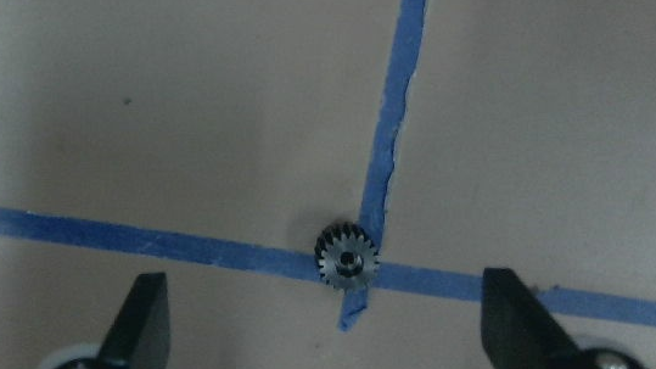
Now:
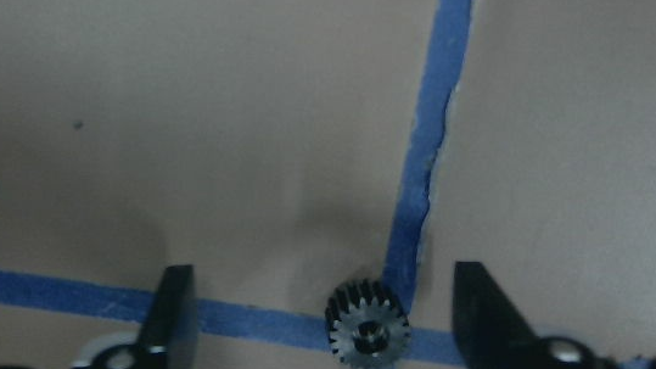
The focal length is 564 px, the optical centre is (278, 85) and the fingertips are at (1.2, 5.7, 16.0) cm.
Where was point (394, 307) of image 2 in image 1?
[367, 240]
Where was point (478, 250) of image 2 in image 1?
[432, 201]
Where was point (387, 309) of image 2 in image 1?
[362, 241]
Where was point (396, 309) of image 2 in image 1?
[368, 242]
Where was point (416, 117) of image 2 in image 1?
[384, 97]
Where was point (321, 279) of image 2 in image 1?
[312, 223]
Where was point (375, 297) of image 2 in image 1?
[353, 233]
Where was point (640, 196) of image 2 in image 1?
[552, 159]
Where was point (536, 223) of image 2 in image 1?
[475, 180]
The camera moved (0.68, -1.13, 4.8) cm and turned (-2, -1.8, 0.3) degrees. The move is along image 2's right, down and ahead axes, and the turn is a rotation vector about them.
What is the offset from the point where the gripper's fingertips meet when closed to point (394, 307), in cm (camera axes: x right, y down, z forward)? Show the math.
Match in image 1: (367, 240)
Lens distortion: small
Without the rotation = (367, 240) rotated by (2, 1.8, -0.3) degrees = (385, 219)
Shift in y = 219 - 307 = -88 px
Pixels from centre = 219 - 85 = 134 px
Depth = (focal length * move down - pixels from centre * move ahead) / shift = (564 * (-1.13) - 134 * 4.8) / (-88) = (-637.32 - 643.2) / (-88) = -1280.52 / (-88) = 14.6 cm
Right of the camera = (x - centre x) * depth / focal length = (394 - 278) * 14.6 / 564 = 3.0 cm
Down from the camera = (y - centre y) * depth / focal length = (307 - 85) * 14.6 / 564 = 5.7 cm
Offset = (right, down, depth) - fingertips = (3.0, 5.7, 14.6) - (1.2, 5.7, 16.0) = (1.8, 0.0, -1.4) cm
If I closed now, would that point be between the fingertips? yes
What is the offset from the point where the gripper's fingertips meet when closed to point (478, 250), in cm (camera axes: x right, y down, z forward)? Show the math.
Match in image 1: (432, 201)
Lens distortion: small
Without the rotation = (432, 201) rotated by (2, 1.8, -0.3) degrees = (451, 181)
Shift in y = 181 - 250 = -69 px
Pixels from centre = 181 - 85 = 96 px
Depth = (focal length * move down - pixels from centre * move ahead) / shift = (564 * (-1.13) - 96 * 4.8) / (-69) = (-637.32 - 460.8) / (-69) = -1098.12 / (-69) = 15.9 cm
Right of the camera = (x - centre x) * depth / focal length = (478 - 278) * 15.9 / 564 = 5.6 cm
Down from the camera = (y - centre y) * depth / focal length = (250 - 85) * 15.9 / 564 = 4.7 cm
Offset = (right, down, depth) - fingertips = (5.6, 4.7, 15.9) - (1.2, 5.7, 16.0) = (4.4, -1.0, -0.1) cm
If I closed now, would that point be between the fingertips? maybe
